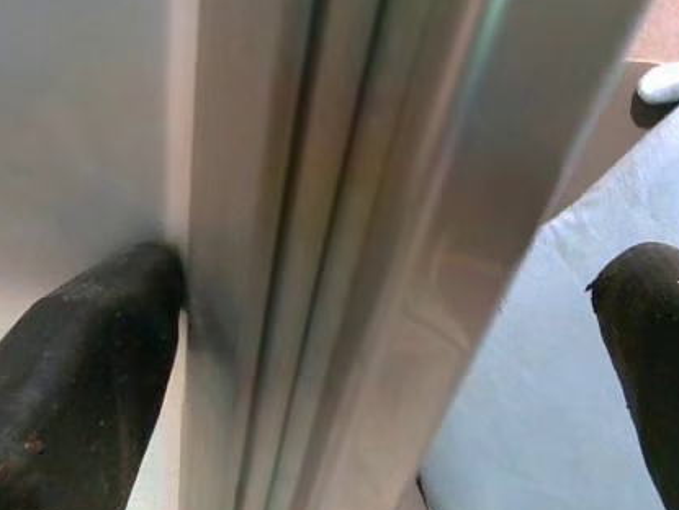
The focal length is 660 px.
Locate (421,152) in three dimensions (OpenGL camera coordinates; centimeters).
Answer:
(0.8, 1.1, -6.9)

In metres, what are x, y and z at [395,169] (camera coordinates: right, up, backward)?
(0.006, 0.009, -0.070)

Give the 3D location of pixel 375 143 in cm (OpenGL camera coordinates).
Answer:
(0.4, 1.2, -6.8)

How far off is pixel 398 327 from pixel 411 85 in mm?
34

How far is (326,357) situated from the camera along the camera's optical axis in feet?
0.292

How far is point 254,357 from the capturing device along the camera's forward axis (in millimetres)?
90

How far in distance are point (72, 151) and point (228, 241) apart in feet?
0.086

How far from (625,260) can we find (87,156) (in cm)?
7.7

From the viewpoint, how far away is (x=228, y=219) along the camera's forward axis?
80mm

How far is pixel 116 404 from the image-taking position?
7.6 centimetres

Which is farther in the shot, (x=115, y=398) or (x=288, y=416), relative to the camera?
(x=288, y=416)

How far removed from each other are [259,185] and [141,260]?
0.074 feet

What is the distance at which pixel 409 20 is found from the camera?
6.4 cm

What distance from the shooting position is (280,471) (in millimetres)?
108

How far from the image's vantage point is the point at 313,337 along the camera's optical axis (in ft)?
0.284

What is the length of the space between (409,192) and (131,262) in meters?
0.037

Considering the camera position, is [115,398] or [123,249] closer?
[115,398]

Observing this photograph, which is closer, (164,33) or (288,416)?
(164,33)

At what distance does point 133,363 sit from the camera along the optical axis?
0.264ft

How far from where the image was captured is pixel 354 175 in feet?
0.230

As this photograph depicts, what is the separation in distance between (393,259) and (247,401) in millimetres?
34
